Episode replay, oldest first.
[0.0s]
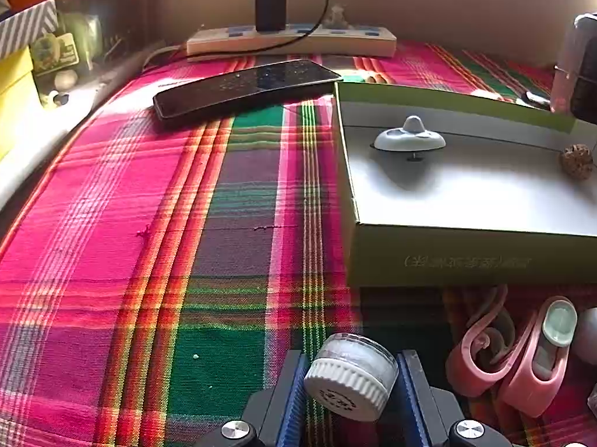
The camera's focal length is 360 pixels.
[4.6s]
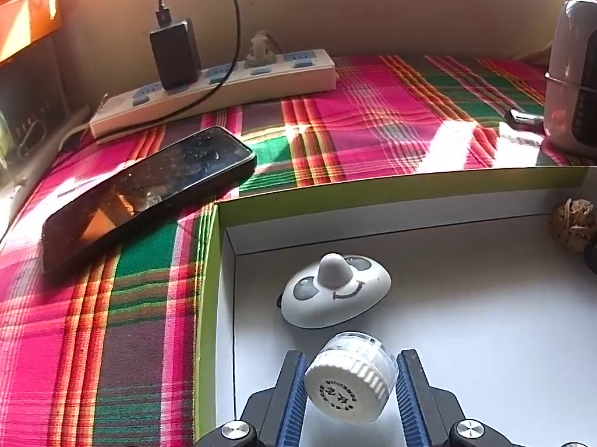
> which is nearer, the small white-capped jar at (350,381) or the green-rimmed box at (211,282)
Going with the small white-capped jar.
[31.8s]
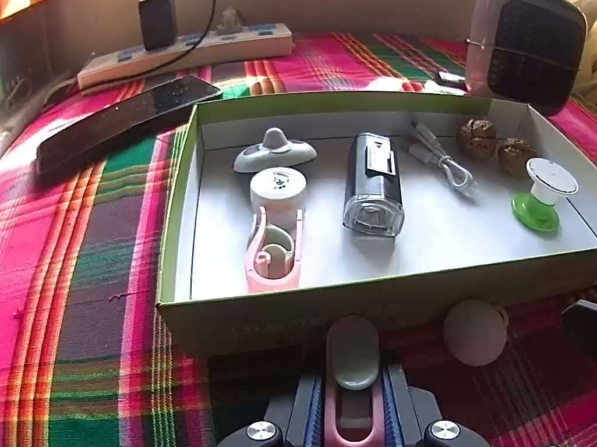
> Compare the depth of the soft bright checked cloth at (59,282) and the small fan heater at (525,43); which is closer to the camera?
Should be the soft bright checked cloth.
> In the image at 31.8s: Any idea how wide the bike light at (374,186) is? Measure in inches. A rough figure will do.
1 in or so.
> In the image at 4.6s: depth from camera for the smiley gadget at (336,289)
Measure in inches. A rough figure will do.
It's roughly 5 in from the lens.
